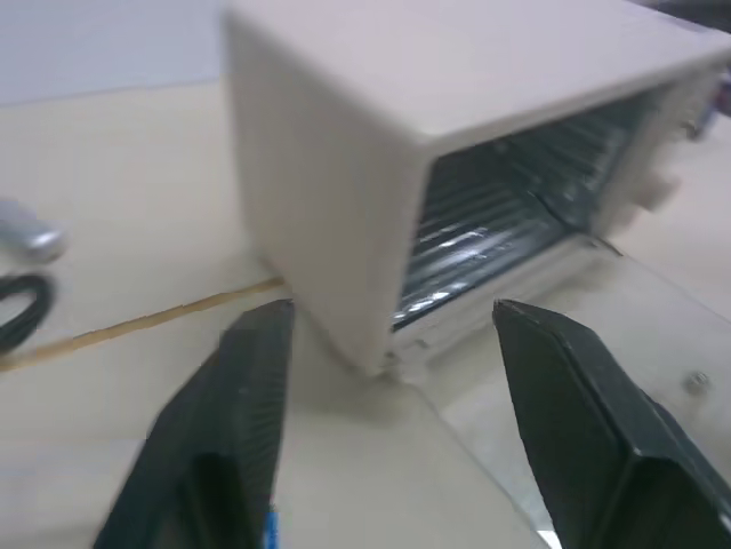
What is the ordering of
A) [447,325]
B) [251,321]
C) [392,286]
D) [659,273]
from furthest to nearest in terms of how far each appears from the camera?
[659,273] → [447,325] → [392,286] → [251,321]

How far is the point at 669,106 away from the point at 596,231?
117mm

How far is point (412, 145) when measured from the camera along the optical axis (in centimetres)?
16.8

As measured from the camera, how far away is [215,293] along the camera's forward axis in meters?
0.35

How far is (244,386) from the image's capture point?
6.7 cm

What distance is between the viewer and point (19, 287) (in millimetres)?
333

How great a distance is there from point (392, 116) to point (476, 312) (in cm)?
18.4

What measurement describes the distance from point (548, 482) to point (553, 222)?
353 mm

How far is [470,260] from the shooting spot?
1.153ft

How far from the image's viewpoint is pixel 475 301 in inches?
12.73

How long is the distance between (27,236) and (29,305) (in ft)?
0.20

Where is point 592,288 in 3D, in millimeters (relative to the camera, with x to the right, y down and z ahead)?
(195, 11, 385)

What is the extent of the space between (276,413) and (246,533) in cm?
1.9

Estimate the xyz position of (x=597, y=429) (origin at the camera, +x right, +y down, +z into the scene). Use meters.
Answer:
(0.032, 0.021, 0.062)

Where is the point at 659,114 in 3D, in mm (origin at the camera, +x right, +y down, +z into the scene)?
(197, -108, 298)

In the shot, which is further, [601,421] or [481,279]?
[481,279]

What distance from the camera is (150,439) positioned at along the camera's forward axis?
0.221 ft

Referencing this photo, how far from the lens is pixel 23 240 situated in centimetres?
34.5

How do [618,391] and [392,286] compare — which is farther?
[392,286]

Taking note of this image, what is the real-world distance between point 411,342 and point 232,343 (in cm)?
22.6

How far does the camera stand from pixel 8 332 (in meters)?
0.30

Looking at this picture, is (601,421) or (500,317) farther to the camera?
(500,317)

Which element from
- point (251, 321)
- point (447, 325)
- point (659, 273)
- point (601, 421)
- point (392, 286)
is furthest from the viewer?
point (659, 273)
